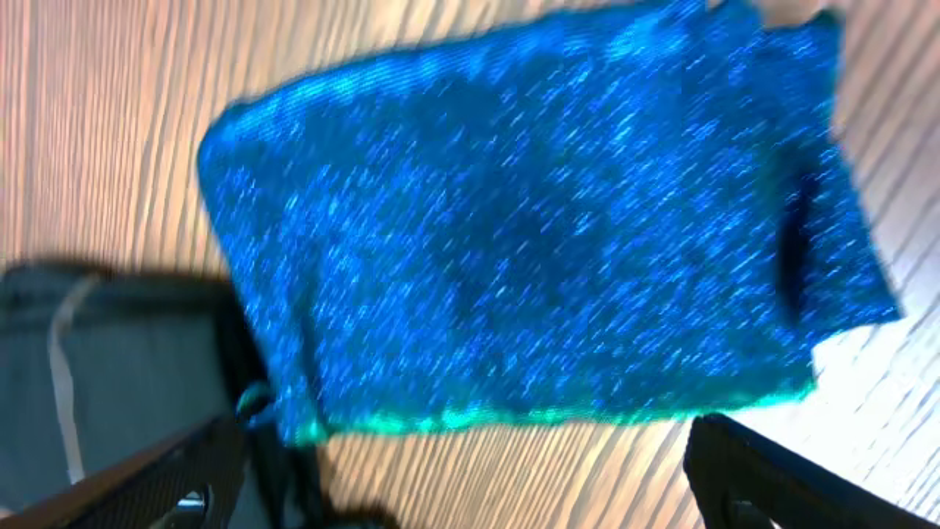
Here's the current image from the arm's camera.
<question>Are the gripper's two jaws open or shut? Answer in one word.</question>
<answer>Open</answer>
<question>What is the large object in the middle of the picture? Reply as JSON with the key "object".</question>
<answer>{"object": "blue cloth"}</answer>
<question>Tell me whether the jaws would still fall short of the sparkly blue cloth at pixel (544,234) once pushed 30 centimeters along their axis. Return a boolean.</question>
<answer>False</answer>
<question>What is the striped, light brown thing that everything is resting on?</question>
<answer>It is a surface with a wood-grain look.</answer>
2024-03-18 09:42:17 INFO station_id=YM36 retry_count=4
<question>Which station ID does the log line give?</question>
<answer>The station ID is YM36.</answer>
